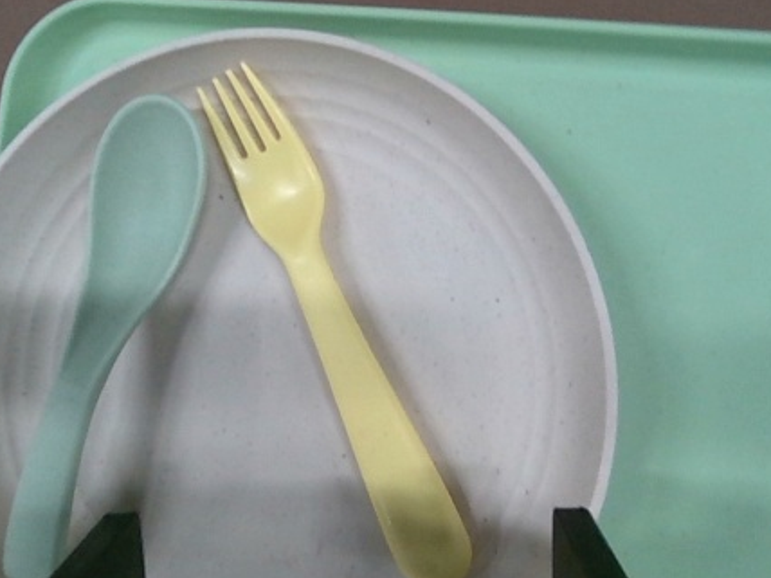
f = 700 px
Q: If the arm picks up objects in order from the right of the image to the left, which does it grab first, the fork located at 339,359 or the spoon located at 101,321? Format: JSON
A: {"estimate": "the fork"}
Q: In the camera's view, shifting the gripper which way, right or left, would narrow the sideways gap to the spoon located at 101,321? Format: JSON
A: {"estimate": "left"}
